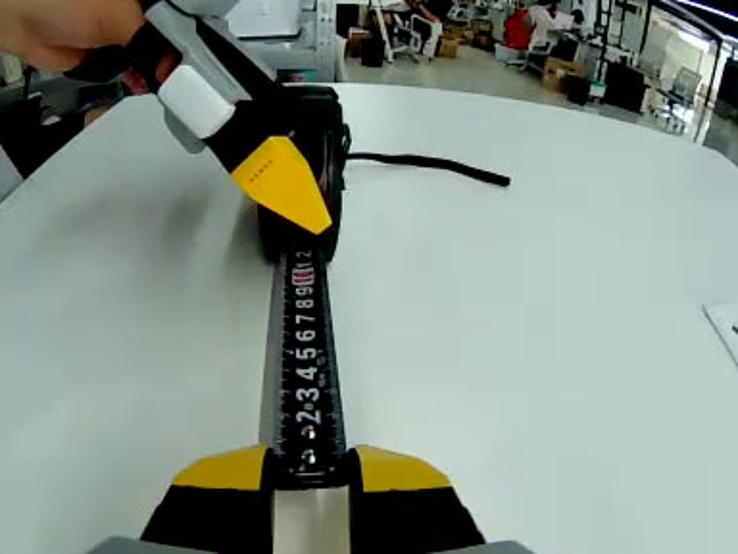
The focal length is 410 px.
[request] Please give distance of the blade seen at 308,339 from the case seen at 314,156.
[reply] 10.2 centimetres
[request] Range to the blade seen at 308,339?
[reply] 15.1 centimetres
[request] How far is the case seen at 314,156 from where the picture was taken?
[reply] 20.5 centimetres
